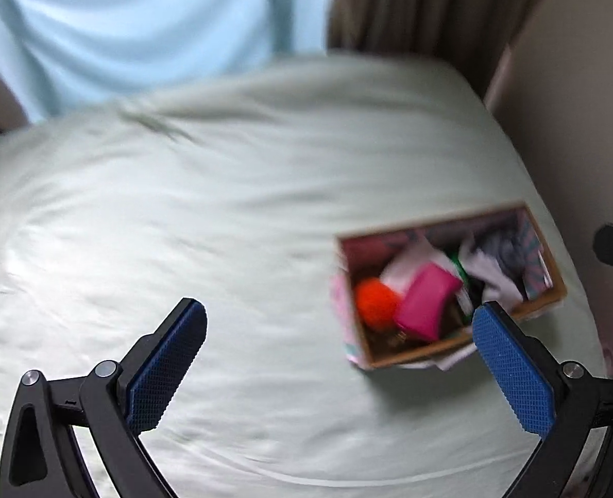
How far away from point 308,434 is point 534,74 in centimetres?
95.0

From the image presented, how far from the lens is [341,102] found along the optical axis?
2.040ft

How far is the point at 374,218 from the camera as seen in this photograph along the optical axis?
20.65 inches

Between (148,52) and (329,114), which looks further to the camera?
(148,52)

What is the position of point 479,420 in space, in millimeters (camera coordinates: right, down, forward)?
(246, 265, 374)

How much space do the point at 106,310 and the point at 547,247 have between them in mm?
713

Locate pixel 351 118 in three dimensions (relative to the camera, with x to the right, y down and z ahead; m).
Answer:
(0.090, -0.267, 0.613)

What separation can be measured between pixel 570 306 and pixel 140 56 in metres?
1.274

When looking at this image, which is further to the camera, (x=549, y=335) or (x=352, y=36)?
(x=352, y=36)

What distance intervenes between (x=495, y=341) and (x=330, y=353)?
0.365 meters

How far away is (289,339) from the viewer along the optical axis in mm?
450

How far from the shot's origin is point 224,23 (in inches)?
29.20

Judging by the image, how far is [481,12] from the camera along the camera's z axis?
591mm

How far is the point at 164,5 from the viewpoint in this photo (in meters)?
0.640

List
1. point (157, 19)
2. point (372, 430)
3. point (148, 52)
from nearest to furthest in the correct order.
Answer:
point (372, 430), point (157, 19), point (148, 52)

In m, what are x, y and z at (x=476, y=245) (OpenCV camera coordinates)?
(0.265, 0.000, 0.450)

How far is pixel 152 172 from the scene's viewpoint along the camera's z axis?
0.576m

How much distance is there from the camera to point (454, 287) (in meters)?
0.383

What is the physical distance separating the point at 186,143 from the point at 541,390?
674 millimetres

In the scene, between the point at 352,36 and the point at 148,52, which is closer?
the point at 352,36

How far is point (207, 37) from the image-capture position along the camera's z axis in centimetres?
77.3

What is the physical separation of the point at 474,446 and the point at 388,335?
229 millimetres

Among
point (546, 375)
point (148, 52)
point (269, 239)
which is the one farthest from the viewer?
point (148, 52)
